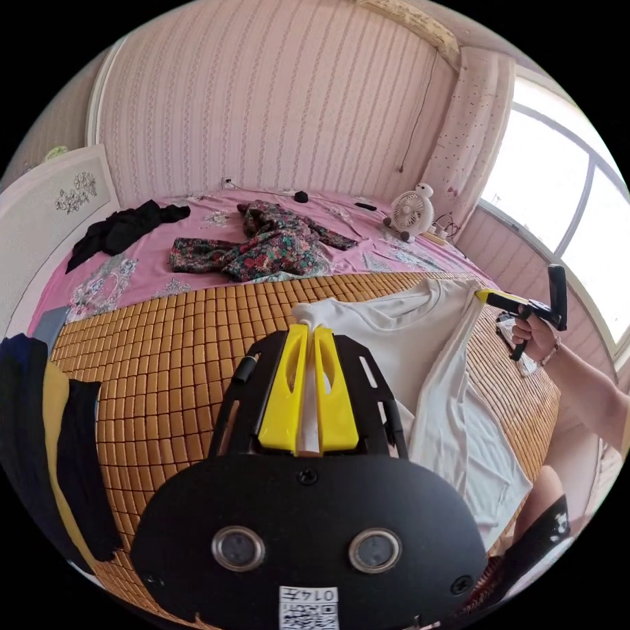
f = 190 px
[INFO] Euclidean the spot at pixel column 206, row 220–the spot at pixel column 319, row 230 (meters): 0.57
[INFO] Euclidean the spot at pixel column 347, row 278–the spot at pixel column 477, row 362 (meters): 0.51
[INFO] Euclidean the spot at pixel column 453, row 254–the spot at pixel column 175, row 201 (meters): 1.96
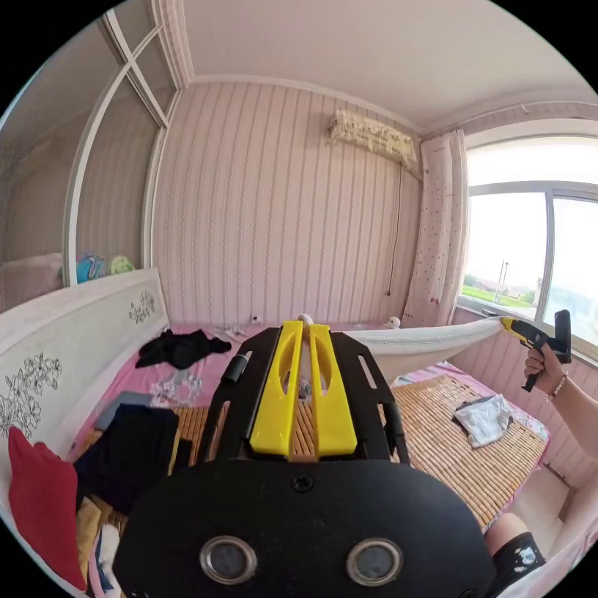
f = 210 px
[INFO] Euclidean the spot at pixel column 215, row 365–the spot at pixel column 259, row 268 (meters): 1.05
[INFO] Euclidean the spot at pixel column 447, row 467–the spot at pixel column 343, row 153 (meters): 2.65
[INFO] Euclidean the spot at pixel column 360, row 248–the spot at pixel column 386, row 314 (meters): 0.96
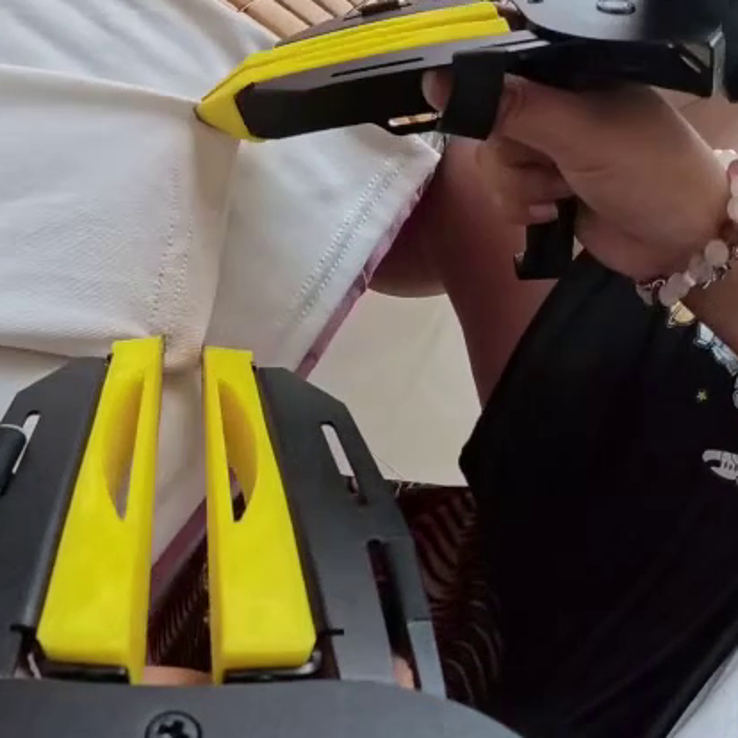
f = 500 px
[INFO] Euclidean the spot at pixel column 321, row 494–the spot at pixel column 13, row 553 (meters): 0.05
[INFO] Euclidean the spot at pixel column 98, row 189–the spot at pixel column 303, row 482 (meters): 0.18
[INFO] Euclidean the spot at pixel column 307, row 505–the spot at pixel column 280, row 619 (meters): 0.02
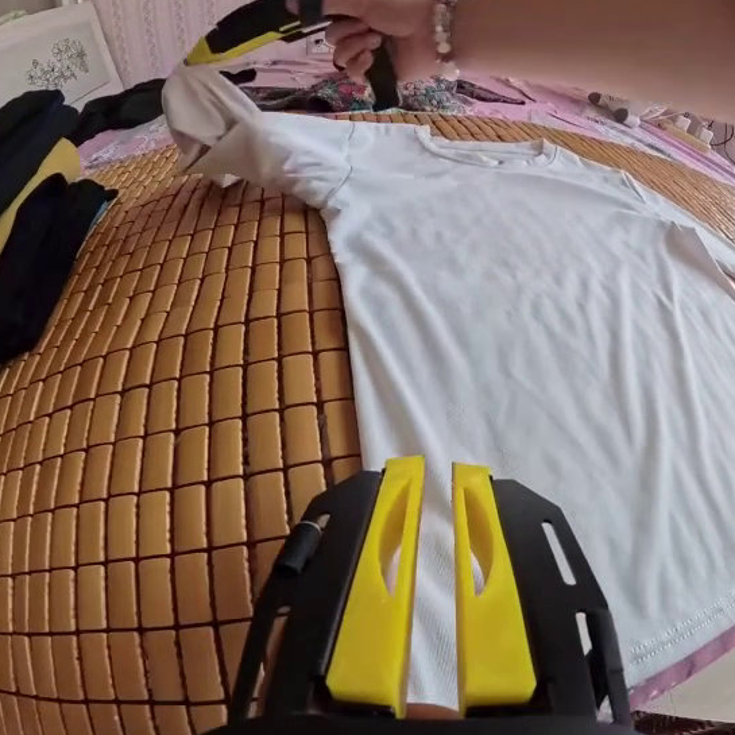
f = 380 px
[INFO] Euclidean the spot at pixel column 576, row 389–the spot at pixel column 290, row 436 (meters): 0.22
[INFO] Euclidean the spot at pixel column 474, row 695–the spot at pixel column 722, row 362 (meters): 0.44
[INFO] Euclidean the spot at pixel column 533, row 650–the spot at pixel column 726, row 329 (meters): 0.49
